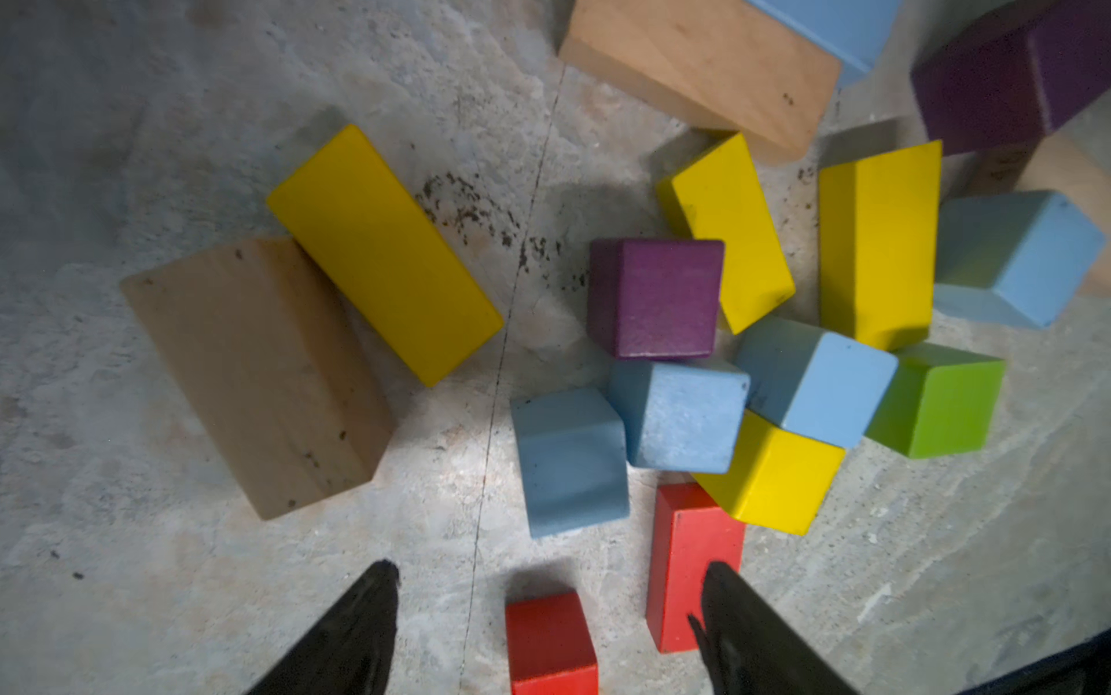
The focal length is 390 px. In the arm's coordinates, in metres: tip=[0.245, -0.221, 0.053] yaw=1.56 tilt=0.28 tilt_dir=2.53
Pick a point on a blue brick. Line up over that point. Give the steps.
Blue brick: at (842, 24)
Going straight down, the gripper lands at: (540, 530)
Offset right in the picture ~ 0.086 m
Offset up in the picture ~ 0.127 m
Picture right, in the arm's axes = (cos(yaw), sin(yaw)) = (cos(1.56), sin(1.56)) = (0.011, 1.000)
Picture up, in the arm's axes = (-sin(yaw), cos(yaw)) = (-1.000, 0.011)
Move = offset right * picture right + offset up * picture up = 0.086 * (0.011, 1.000) + 0.127 * (-1.000, 0.011) = (-0.126, 0.087) m
Target = tip + move = (0.245, -0.221) + (-0.126, 0.087) = (0.119, -0.134) m
Distance to move = sqrt((-0.126)**2 + 0.087**2) = 0.153 m
Already lined up (within 0.02 m)? 0.153 >= 0.02, so no
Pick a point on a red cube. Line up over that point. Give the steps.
Red cube: at (550, 643)
Going straight down, the gripper lands at: (540, 530)
Offset right in the picture ~ 0.005 m
Offset up in the picture ~ -0.052 m
Picture right, in the arm's axes = (cos(yaw), sin(yaw)) = (cos(1.56), sin(1.56)) = (0.011, 1.000)
Picture up, in the arm's axes = (-sin(yaw), cos(yaw)) = (-1.000, 0.011)
Move = offset right * picture right + offset up * picture up = 0.005 * (0.011, 1.000) + (-0.052) * (-1.000, 0.011) = (0.052, 0.004) m
Target = tip + move = (0.245, -0.221) + (0.052, 0.004) = (0.297, -0.217) m
Distance to move = sqrt(0.052**2 + 0.004**2) = 0.052 m
Already lined up (within 0.02 m)? 0.052 >= 0.02, so no
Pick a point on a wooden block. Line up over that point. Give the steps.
Wooden block: at (258, 372)
Going straight down, the gripper lands at: (540, 530)
Offset right in the picture ~ -0.065 m
Offset up in the picture ~ 0.047 m
Picture right, in the arm's axes = (cos(yaw), sin(yaw)) = (cos(1.56), sin(1.56)) = (0.011, 1.000)
Picture up, in the arm's axes = (-sin(yaw), cos(yaw)) = (-1.000, 0.011)
Move = offset right * picture right + offset up * picture up = -0.065 * (0.011, 1.000) + 0.047 * (-1.000, 0.011) = (-0.048, -0.064) m
Target = tip + move = (0.245, -0.221) + (-0.048, -0.064) = (0.197, -0.285) m
Distance to move = sqrt((-0.048)**2 + (-0.064)**2) = 0.080 m
Already lined up (within 0.02 m)? 0.080 >= 0.02, so no
